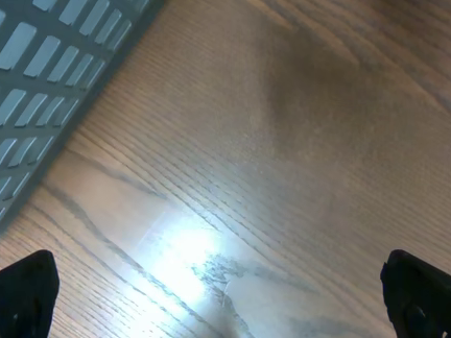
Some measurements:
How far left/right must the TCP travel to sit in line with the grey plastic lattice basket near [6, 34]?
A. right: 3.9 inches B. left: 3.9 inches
B. left: 3.9 inches
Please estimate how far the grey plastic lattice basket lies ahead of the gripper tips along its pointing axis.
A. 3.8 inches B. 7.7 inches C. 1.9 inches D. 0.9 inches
A. 3.8 inches
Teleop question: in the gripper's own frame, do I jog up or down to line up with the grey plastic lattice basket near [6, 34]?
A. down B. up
B. up
